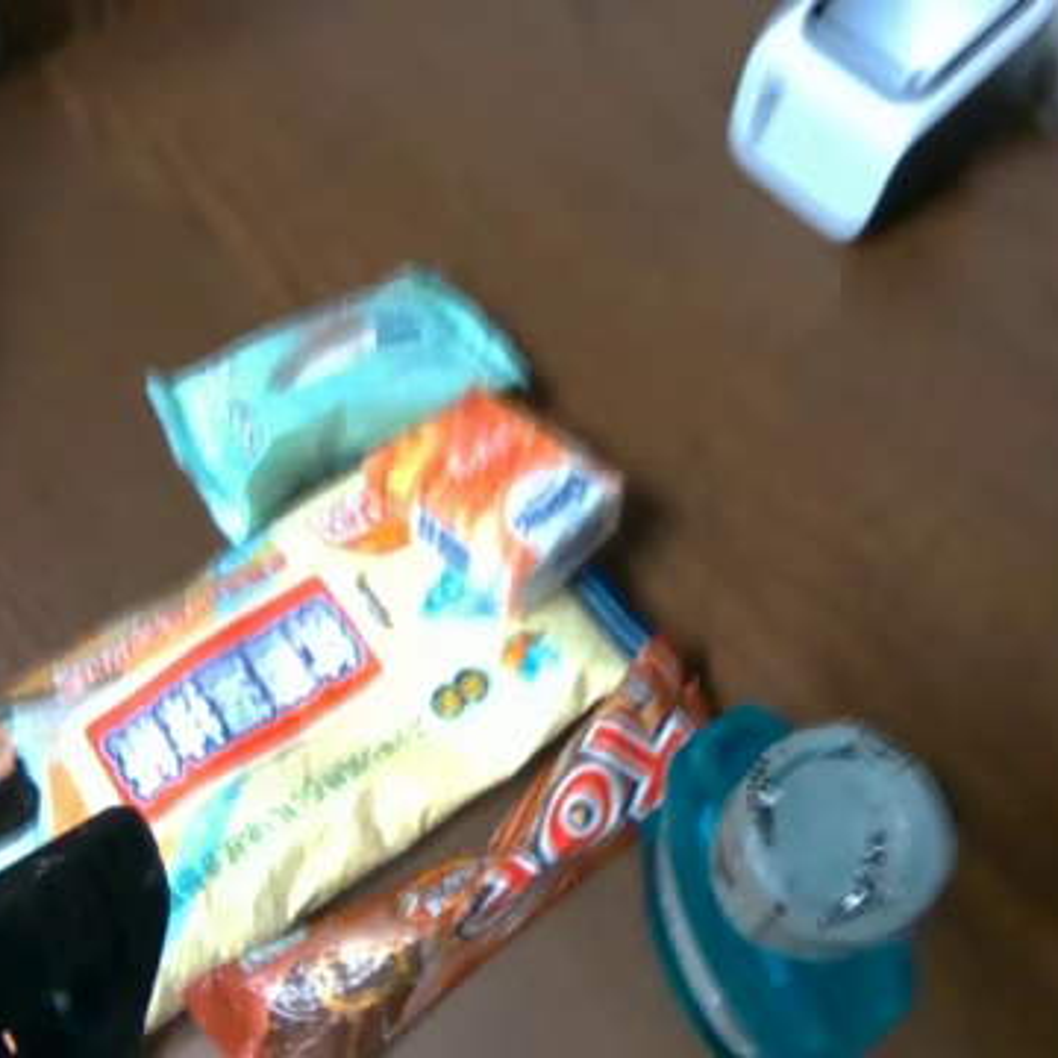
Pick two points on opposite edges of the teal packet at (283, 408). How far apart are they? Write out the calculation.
Physical size: about 12.6 cm
Edges: (179, 466), (475, 303)
Apparent size = sqrt((475 - 179)^2 + (466 - 303)^2) = 338 px
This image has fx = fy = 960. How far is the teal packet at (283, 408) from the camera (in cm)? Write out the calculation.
Depth = focal length * physical size / apparent size = 960 * 12.6 / 338 = 35.8 cm
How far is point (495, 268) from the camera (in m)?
0.415
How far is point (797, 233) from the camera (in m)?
0.430
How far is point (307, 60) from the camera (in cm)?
47.8
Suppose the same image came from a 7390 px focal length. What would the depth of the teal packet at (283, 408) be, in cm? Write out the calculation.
Depth = focal length * physical size / apparent size = 7390 * 12.6 / 338 = 275.5 cm
